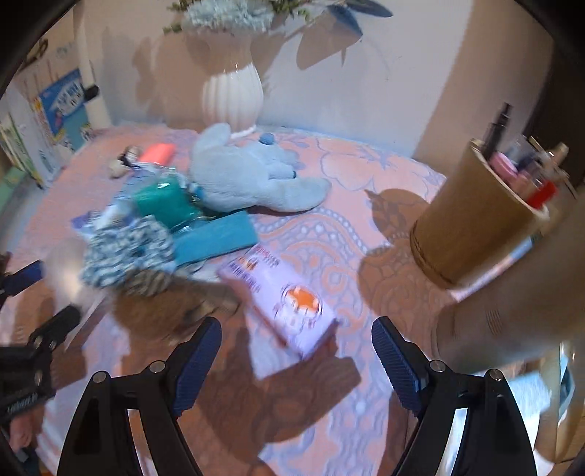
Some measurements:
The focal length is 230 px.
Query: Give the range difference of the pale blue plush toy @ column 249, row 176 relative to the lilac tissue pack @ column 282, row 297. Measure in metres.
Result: by 0.029 metres
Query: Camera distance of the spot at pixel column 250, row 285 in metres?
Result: Looks like 0.145 metres.
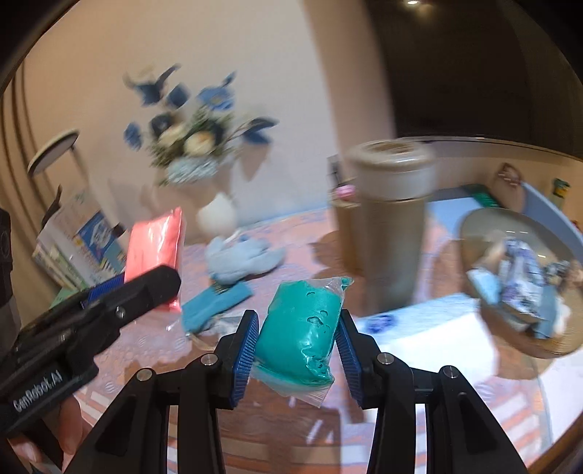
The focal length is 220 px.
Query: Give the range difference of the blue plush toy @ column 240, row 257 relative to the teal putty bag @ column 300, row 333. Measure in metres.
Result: by 0.272 metres
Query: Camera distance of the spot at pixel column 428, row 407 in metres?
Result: Looks like 0.061 metres.
